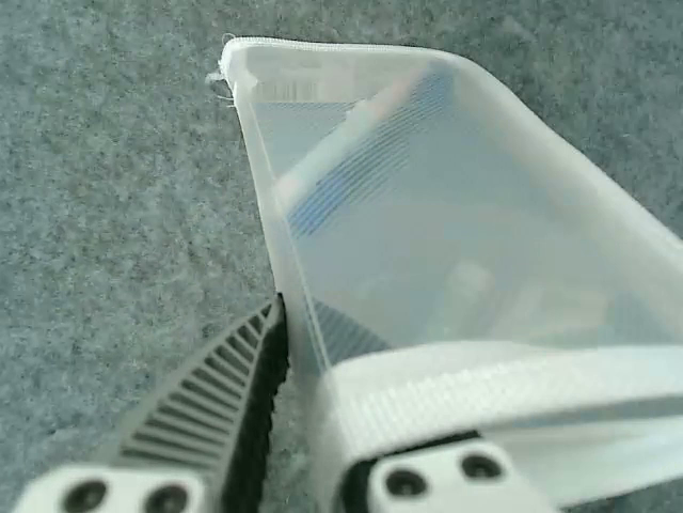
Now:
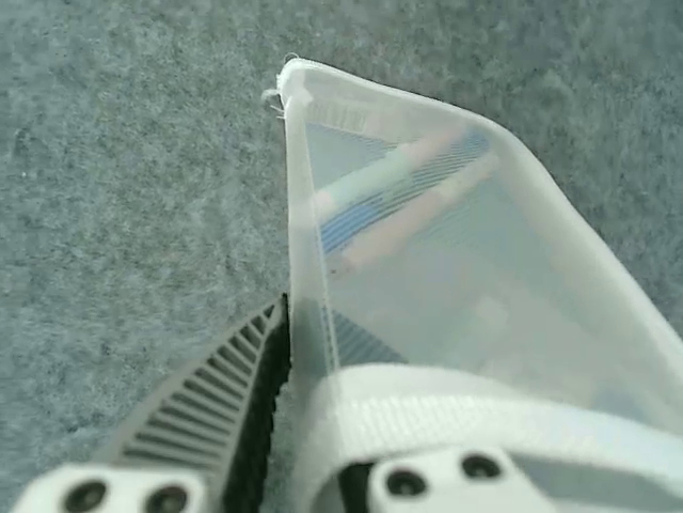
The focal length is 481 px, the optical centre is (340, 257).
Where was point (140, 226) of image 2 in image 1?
[95, 220]
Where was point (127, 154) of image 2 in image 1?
[73, 148]
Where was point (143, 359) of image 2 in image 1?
[116, 355]
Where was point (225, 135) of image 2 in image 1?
[172, 119]
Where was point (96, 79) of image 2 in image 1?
[33, 75]
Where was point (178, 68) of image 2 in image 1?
[116, 55]
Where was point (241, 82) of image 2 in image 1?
[183, 63]
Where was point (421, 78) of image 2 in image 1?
[371, 38]
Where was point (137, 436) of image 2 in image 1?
on the gripper
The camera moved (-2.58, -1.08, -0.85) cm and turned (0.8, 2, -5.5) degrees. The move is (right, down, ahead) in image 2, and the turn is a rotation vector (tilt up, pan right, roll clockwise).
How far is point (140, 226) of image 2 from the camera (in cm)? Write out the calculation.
Same point in image 1: (95, 220)
Lens distortion: small
With the camera's turn undone = (95, 220) rotated by (-0.8, -2, 5.5) degrees = (78, 202)
Shift in x = 78 - 140 = -62 px
Pixels from centre = 78 - 340 = -262 px
Depth = (focal length * move right - pixels from centre * move ahead) / shift = (481 * (-2.58) - (-262) * (-0.85)) / (-62) = (-1240.98 - 222.7) / (-62) = -1463.68 / (-62) = 23.6 cm
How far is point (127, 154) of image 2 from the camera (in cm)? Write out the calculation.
Same point in image 1: (73, 148)
Lens distortion: small
With the camera's turn undone = (73, 148) rotated by (-0.8, -2, 5.5) degrees = (63, 127)
Shift in x = 63 - 127 = -64 px
Pixels from centre = 63 - 340 = -277 px
Depth = (focal length * move right - pixels from centre * move ahead) / shift = (481 * (-2.58) - (-277) * (-0.85)) / (-64) = (-1240.98 - 235.45) / (-64) = -1476.43 / (-64) = 23.1 cm
